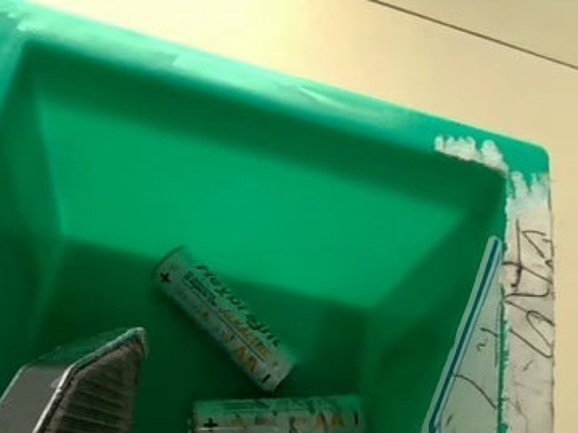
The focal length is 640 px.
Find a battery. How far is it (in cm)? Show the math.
Pixel: (185, 279)
Endpoints: (164, 258), (283, 375)
Size in the image = sqrt((283 - 164)^2 + (375 - 258)^2) = 167 px
Physical size: about 4.9 cm
Distance = focal length * physical size / size in the image = 640 * 4.9 / 167 = 18.8 cm
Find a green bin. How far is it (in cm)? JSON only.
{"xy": [382, 231], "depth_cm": 16.6}
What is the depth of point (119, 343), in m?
0.089
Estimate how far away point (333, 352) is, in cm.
20.1
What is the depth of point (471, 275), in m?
0.144
